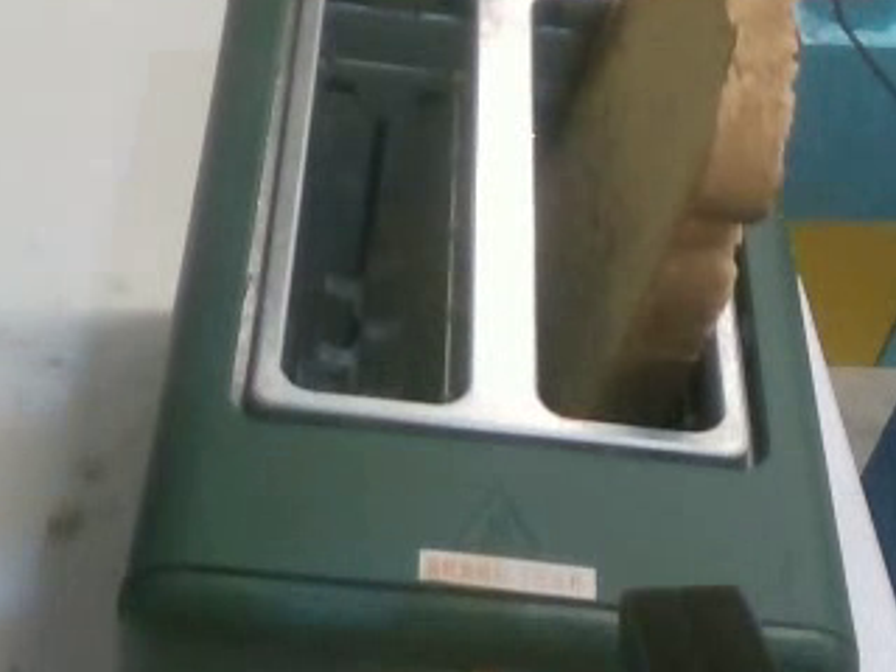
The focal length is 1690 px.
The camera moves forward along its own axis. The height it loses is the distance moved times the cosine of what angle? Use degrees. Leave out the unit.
44
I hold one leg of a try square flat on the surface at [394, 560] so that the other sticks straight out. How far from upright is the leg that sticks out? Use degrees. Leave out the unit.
3
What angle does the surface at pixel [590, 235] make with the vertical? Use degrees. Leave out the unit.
12
